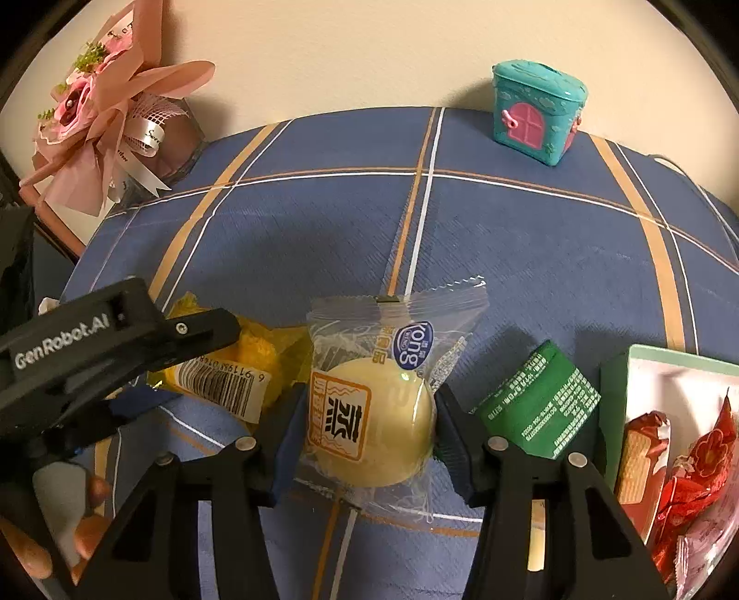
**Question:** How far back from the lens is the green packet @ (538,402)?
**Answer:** Roughly 9.9cm.

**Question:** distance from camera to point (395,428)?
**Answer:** It's about 9.1cm away.

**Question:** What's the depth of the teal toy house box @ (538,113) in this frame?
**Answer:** The teal toy house box @ (538,113) sits about 15.6cm away.

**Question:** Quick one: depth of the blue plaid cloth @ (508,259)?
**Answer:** About 15.7cm.

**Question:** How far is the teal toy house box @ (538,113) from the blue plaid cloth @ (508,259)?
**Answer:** About 14.3cm apart.

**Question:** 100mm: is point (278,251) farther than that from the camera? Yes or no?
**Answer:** yes

